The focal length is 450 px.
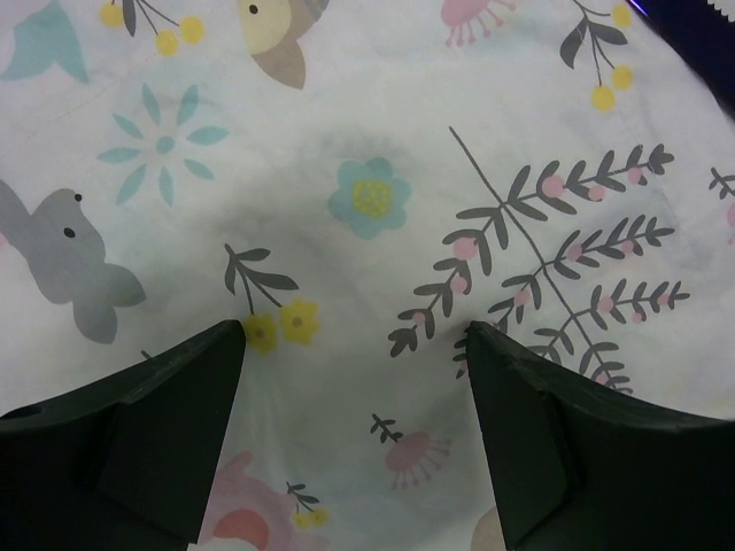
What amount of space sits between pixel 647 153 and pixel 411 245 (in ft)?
0.278

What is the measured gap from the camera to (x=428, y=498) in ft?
0.524

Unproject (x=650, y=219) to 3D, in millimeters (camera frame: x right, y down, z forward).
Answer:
(95, -21, 151)

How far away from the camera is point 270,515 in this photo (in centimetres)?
15.6

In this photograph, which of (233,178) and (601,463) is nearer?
(601,463)

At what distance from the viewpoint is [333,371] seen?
152 millimetres

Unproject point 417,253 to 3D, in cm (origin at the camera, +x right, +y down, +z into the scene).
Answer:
(1.5, -0.9, 14.8)

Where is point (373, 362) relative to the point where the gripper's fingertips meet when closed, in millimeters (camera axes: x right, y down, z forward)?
(7, 11, 2)

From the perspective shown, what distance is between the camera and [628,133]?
0.147m

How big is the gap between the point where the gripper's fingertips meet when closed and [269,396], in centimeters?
3.6

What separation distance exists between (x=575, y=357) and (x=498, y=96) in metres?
0.092

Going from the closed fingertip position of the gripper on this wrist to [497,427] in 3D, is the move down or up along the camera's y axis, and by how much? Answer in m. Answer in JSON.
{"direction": "down", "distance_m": 0.021}

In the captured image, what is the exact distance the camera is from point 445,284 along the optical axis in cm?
15.0

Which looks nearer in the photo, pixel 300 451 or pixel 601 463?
pixel 601 463

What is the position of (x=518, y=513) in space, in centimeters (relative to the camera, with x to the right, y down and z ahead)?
(3.3, 5.2, 9.9)

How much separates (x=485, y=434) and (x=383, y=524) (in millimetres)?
61

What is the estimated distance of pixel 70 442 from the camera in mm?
66

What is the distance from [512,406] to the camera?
0.102 m

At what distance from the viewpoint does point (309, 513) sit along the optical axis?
0.157 meters

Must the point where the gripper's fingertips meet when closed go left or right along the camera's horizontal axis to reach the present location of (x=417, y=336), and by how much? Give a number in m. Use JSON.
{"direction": "right", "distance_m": 0.022}

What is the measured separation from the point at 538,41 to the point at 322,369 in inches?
5.01

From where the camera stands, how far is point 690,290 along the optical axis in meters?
0.156

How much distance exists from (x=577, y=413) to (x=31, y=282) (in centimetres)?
16.0

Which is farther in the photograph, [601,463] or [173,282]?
[173,282]

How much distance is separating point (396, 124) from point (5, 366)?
150 mm
